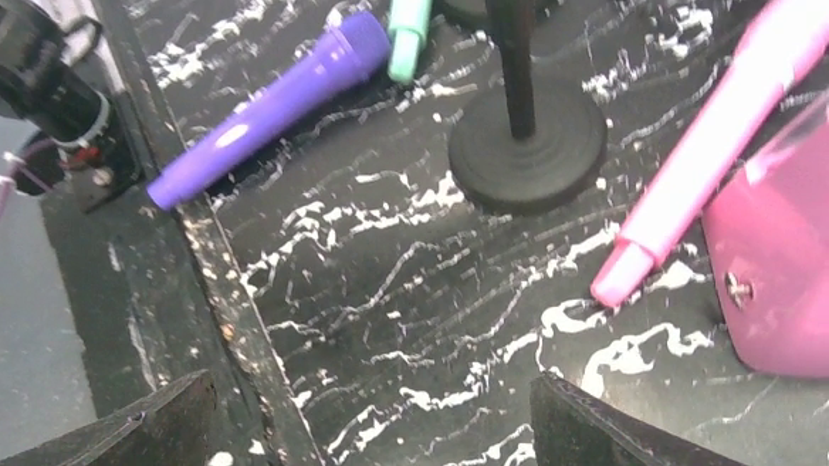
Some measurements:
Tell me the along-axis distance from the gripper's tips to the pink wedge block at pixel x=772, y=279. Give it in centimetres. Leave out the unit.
10.5
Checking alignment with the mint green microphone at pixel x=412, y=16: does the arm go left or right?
right
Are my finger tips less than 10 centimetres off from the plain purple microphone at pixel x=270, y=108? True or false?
False
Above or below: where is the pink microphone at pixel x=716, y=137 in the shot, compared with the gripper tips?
Above
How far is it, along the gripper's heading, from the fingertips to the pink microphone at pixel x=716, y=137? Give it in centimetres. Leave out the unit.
21.0
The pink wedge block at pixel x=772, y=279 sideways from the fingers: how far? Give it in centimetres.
19.4 right
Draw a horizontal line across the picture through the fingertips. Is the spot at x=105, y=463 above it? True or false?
False
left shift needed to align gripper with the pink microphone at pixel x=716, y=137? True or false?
False
